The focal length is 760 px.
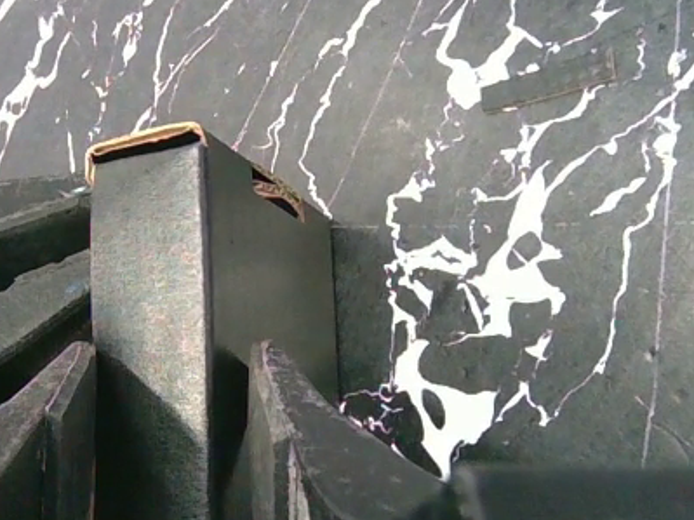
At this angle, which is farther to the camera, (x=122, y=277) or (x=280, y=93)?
(x=280, y=93)

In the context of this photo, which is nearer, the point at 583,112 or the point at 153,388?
the point at 153,388

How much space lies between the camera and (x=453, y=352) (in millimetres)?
189

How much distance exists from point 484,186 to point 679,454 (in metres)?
0.07

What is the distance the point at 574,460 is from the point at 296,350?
0.209 feet

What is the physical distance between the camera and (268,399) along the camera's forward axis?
4.37 inches

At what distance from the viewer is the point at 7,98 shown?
0.30 metres

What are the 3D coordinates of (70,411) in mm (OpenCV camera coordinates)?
(-40, 22, 104)

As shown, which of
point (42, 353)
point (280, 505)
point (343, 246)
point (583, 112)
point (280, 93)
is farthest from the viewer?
point (280, 93)

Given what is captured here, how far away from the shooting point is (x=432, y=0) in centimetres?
20.7

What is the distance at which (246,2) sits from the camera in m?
0.24

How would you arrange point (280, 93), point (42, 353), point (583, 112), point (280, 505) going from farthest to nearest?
1. point (280, 93)
2. point (583, 112)
3. point (42, 353)
4. point (280, 505)

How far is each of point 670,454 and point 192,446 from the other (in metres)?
0.10

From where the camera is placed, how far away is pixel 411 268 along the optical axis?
19.8 centimetres

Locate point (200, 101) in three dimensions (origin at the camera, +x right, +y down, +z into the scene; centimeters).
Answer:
(-4.9, -5.2, 24.5)

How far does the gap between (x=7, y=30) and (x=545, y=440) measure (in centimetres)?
27.4

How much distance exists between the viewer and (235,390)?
0.14 meters

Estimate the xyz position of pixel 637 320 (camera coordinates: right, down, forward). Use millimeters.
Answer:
(60, 13, 171)

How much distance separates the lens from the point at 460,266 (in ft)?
0.63

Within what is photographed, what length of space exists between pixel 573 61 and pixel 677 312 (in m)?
0.06

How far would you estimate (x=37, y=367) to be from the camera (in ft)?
0.53

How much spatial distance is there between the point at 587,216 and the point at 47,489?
13.3cm
